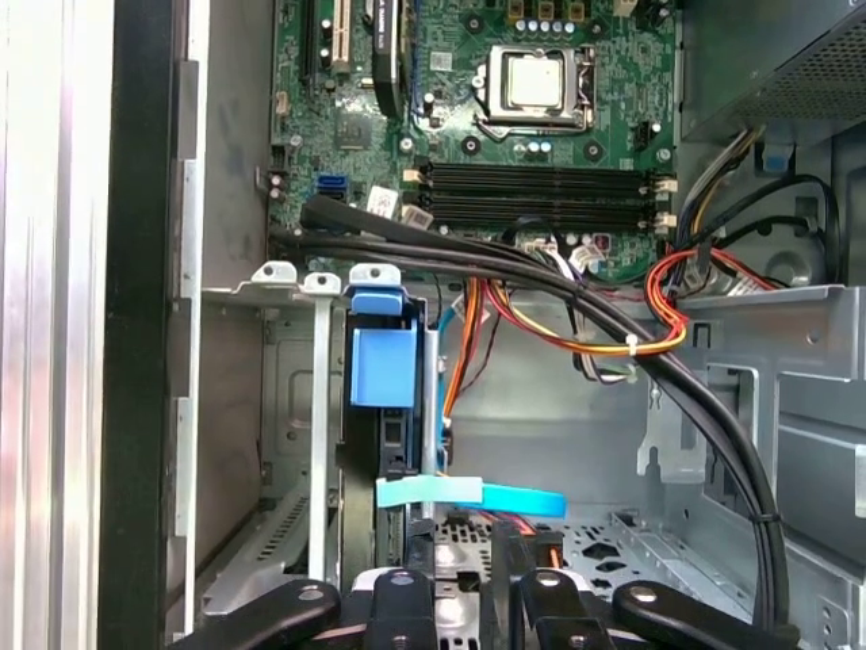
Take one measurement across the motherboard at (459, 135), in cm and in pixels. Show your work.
True size ≈ 24.5 cm
Endpoints: (272, 131), (674, 141)
Size in pixels = √((674 - 272)² + (141 - 131)²) = 402 px
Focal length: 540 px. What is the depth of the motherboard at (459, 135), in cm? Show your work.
Depth = focal length · true size / size in pixels = 540 · 24.5 / 402 = 32.9 cm
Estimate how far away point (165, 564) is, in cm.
16.7
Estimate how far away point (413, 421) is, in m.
0.190
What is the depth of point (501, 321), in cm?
34.1
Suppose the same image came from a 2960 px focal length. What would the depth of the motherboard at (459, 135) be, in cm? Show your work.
Depth = focal length · true size / size in pixels = 2960 · 24.5 / 402 = 180.4 cm
